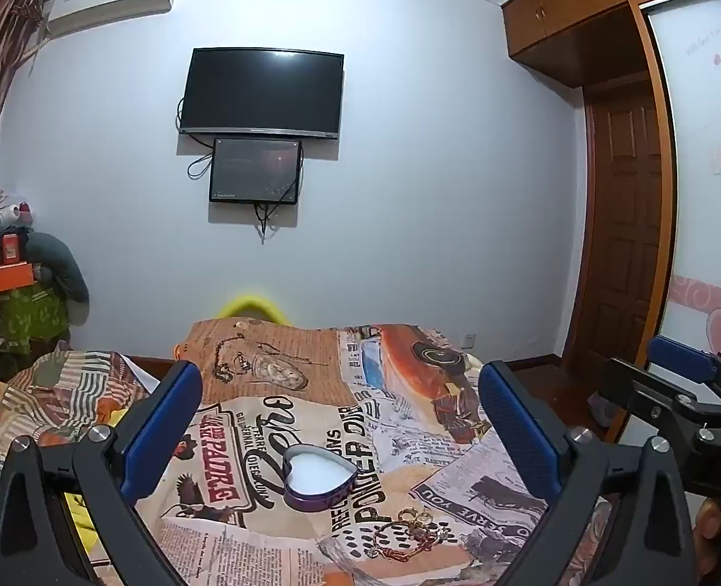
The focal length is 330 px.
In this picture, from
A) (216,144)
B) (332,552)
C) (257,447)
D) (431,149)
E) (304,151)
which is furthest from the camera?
(431,149)

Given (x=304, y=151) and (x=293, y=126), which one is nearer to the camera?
(x=293, y=126)

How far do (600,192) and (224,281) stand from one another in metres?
2.356

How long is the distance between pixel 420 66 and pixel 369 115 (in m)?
0.442

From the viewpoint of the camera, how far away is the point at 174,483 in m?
0.326

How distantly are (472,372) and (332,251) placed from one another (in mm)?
945

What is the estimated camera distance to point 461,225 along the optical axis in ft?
5.649

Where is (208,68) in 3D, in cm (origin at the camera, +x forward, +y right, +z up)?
(113.3, -68.7, 102.0)

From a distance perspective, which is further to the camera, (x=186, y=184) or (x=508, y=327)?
(x=508, y=327)

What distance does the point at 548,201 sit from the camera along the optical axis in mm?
1857

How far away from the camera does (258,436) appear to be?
448 mm

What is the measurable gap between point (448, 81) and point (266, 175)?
44.49 inches

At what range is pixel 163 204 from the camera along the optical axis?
4.272 feet

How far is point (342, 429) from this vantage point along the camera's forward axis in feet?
1.647

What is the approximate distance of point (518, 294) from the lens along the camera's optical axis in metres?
1.950

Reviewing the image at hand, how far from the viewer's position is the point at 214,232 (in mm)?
1404

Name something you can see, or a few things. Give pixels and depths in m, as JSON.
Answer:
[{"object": "purple heart-shaped tin", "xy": [320, 477], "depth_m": 0.386}, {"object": "printed bedspread", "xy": [253, 531], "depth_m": 0.279}, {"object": "television", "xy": [261, 94], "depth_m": 1.237}]

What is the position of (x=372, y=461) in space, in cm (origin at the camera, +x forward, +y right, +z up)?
(45.7, 2.2, -25.7)
